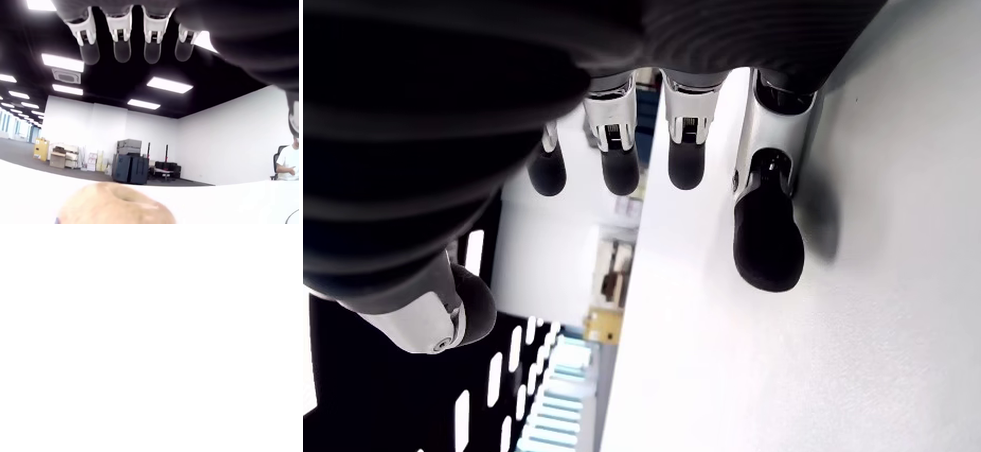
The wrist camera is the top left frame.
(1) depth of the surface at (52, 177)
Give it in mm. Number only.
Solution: 433
